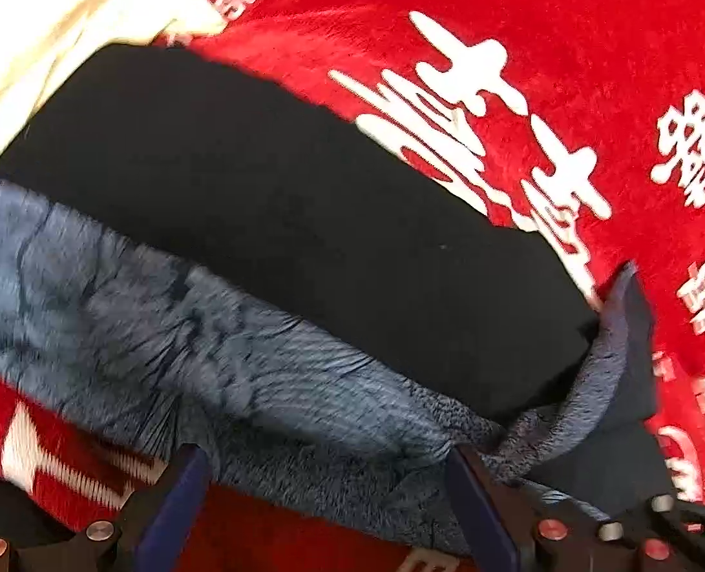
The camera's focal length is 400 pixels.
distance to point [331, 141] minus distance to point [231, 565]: 5.8 cm.
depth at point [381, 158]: 21.3 cm.
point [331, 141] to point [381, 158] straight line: 3.1 cm.
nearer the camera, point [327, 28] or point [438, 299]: Point [438, 299].
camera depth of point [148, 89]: 15.7 cm.
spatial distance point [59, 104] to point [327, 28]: 31.6 cm.
